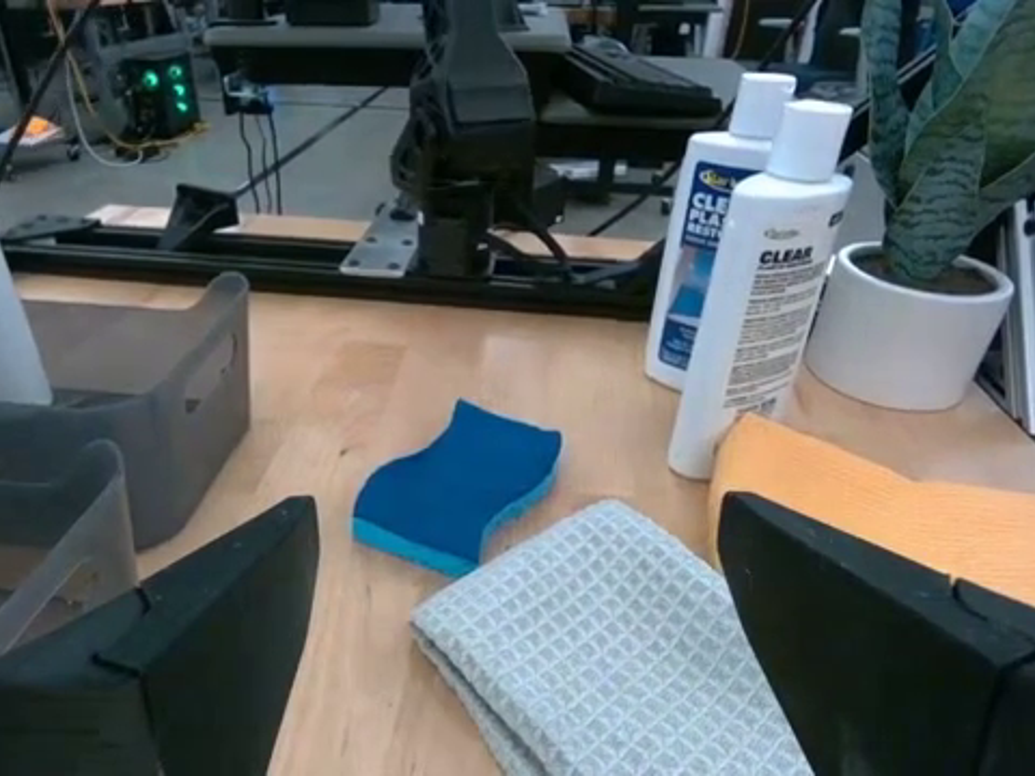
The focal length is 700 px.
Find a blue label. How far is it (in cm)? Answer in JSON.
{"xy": [714, 175], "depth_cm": 36.8}
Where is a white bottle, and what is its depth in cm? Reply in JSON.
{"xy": [785, 201], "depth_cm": 28.6}
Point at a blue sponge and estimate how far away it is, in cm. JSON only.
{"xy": [436, 499], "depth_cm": 32.1}
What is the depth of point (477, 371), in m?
0.45
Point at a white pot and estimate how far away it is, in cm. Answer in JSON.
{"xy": [902, 337], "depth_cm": 40.1}
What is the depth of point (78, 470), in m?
0.25
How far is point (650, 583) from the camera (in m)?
0.26
